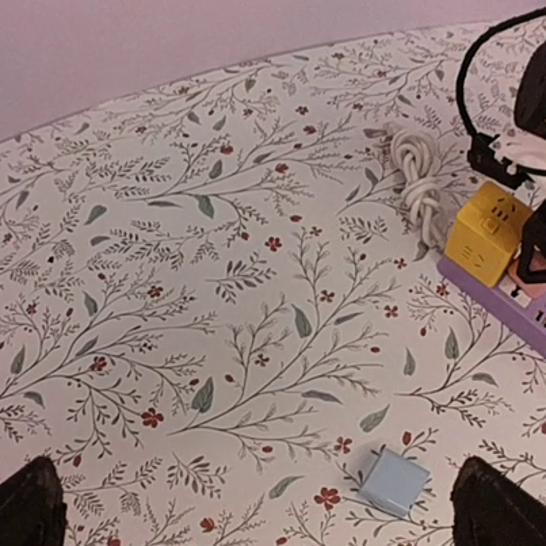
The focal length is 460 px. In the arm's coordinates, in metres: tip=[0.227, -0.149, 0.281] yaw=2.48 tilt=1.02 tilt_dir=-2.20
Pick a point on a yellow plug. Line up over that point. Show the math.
Yellow plug: at (484, 240)
Going straight down, the gripper lands at: (276, 515)
Error right in the image ~ 0.178 m
Error up in the image ~ 0.197 m
Image right, in the arm's axes = (cos(yaw), sin(yaw)) = (cos(2.48), sin(2.48)) = (-0.789, 0.614)
Image up, in the arm's axes = (-sin(yaw), cos(yaw)) = (-0.614, -0.789)
Move = error right * image right + error up * image up = 0.178 * (-0.789, 0.614) + 0.197 * (-0.614, -0.789) = (-0.261, -0.046) m
Target = tip + move = (0.227, -0.149) + (-0.261, -0.046) = (-0.034, -0.195) m
Distance to move = sqrt((-0.261)**2 + (-0.046)**2) = 0.265 m
Lined up already (within 0.02 m)? 0.265 >= 0.02, so no
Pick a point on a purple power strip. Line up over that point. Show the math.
Purple power strip: at (545, 321)
Going straight down, the gripper lands at: (276, 515)
Error right in the image ~ 0.251 m
Error up in the image ~ 0.142 m
Image right, in the arm's axes = (cos(yaw), sin(yaw)) = (cos(2.48), sin(2.48)) = (-0.789, 0.614)
Image up, in the arm's axes = (-sin(yaw), cos(yaw)) = (-0.614, -0.789)
Move = error right * image right + error up * image up = 0.251 * (-0.789, 0.614) + 0.142 * (-0.614, -0.789) = (-0.285, 0.042) m
Target = tip + move = (0.227, -0.149) + (-0.285, 0.042) = (-0.058, -0.107) m
Distance to move = sqrt((-0.285)**2 + 0.042**2) = 0.288 m
Lined up already (within 0.02 m)? 0.288 >= 0.02, so no
